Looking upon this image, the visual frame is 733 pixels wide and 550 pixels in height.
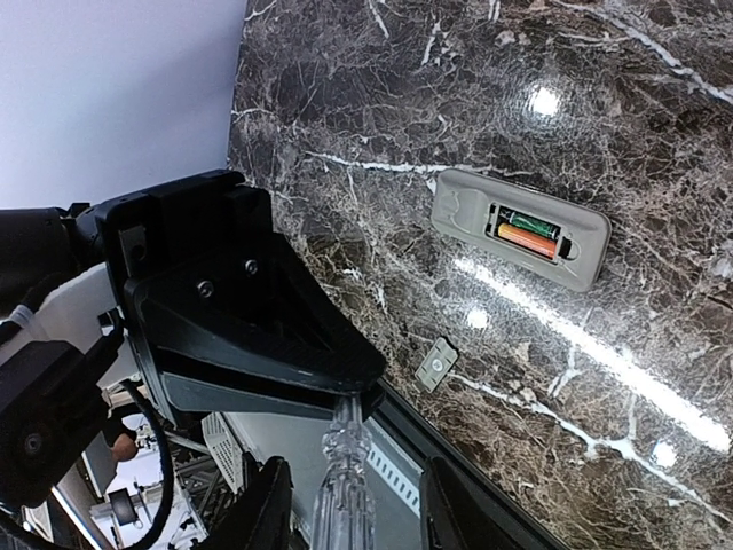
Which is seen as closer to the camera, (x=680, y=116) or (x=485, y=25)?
(x=680, y=116)

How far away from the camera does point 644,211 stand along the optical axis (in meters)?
0.18

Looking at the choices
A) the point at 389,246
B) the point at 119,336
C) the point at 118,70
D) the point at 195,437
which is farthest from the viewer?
the point at 195,437

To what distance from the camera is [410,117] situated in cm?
31.2

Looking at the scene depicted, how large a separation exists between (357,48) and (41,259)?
1.086 ft

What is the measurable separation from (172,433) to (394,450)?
12.049 ft

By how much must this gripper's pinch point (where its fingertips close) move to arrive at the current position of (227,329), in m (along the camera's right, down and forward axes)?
(-0.040, -0.036, 0.022)

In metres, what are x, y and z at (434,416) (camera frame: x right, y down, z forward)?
(0.073, 0.131, 0.345)

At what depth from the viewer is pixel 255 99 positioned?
1.736 ft

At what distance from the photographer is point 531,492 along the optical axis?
0.27m

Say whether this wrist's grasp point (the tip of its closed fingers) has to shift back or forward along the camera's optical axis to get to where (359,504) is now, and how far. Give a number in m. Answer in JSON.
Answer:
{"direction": "back", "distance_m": 0.019}

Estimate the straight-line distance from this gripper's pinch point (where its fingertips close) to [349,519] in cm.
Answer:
2.3

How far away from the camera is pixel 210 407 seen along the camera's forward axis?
0.425 ft

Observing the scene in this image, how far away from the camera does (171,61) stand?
20.76 inches

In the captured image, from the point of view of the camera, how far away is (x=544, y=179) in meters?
0.23

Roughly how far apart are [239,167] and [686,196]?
597 mm

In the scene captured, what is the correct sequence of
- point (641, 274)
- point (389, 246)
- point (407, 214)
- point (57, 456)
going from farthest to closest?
point (389, 246) > point (407, 214) > point (641, 274) > point (57, 456)

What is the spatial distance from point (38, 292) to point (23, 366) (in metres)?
0.03

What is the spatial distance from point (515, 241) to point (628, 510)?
21.4cm

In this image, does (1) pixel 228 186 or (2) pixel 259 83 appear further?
(2) pixel 259 83

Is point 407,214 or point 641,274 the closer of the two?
point 641,274

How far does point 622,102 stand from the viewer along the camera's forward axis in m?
0.18

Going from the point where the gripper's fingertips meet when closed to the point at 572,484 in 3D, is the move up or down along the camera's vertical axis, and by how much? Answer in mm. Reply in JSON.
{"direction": "down", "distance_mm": 105}

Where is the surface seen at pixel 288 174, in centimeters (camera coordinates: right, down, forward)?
(-8.6, -12.9, 48.4)

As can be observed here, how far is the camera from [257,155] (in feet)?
1.80

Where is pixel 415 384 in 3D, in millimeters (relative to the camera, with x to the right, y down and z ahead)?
(55, 100, 350)

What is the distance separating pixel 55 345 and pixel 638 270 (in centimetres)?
27.9
